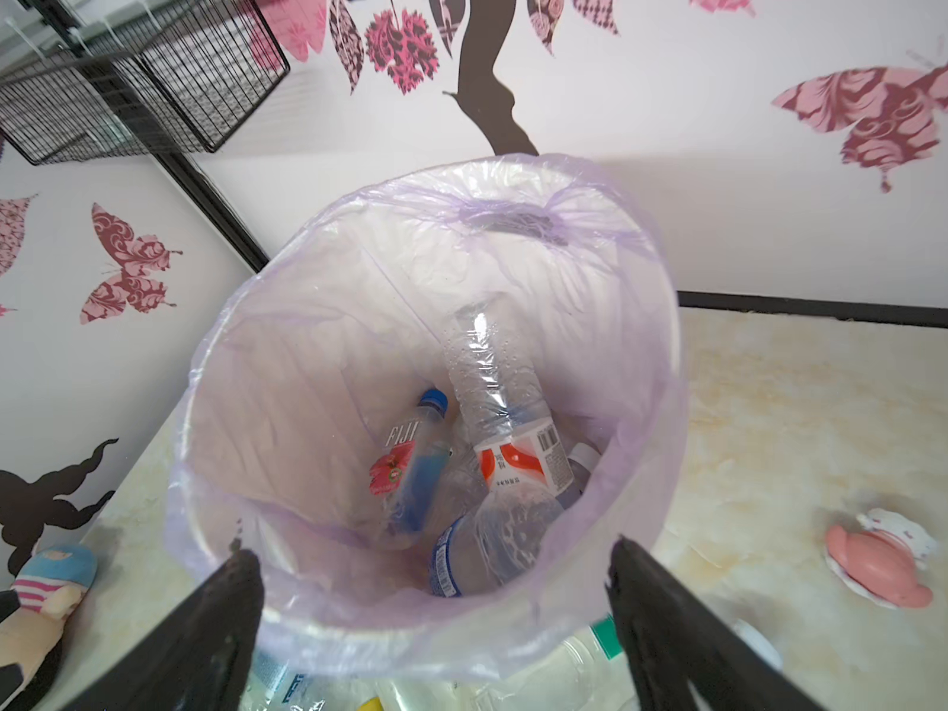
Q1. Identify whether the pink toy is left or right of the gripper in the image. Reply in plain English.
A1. Right!

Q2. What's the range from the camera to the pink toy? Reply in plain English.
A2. Looks like 29.9 centimeters.

